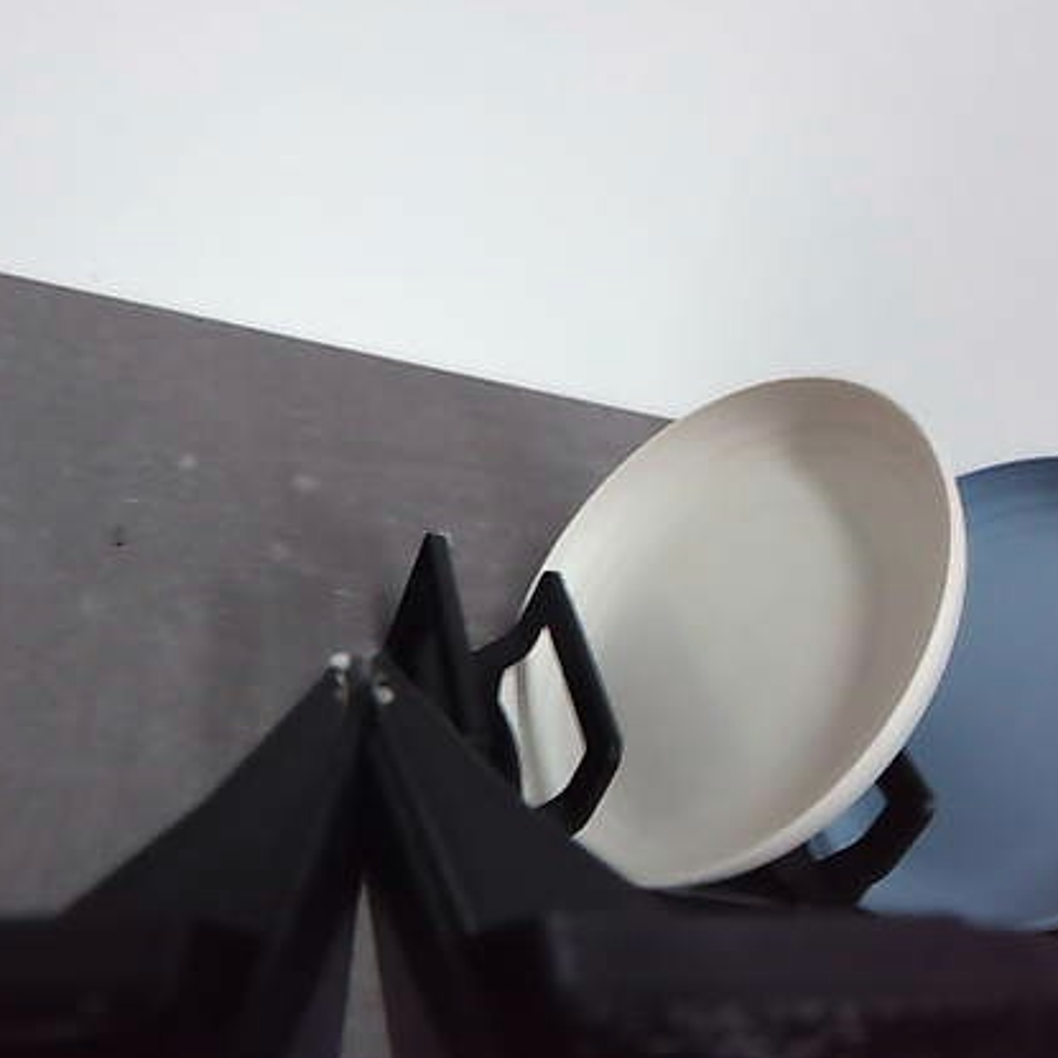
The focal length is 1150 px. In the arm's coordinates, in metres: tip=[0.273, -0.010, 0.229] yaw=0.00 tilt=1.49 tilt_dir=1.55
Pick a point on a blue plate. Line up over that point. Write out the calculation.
Blue plate: at (1036, 740)
Spot straight below the gripper: below the picture
Error right in the picture: about 0.297 m
Error up in the picture: about 0.242 m
Picture right, in the arm's axes = (cos(yaw), sin(yaw)) = (cos(0.00), sin(0.00)) = (1.000, 0.000)
Picture up, in the arm's axes = (-sin(yaw), cos(yaw)) = (0.000, 1.000)
Move = error right * picture right + error up * picture up = 0.297 * (1.000, 0.000) + 0.242 * (0.000, 1.000) = (0.297, 0.242) m
Target = tip + move = (0.273, -0.010) + (0.297, 0.242) = (0.570, 0.232) m
Distance to move = sqrt(0.297^2 + 0.242^2) = 0.383 m
Lined up before the move (within 0.02 m)? 0.383 >= 0.02, so no
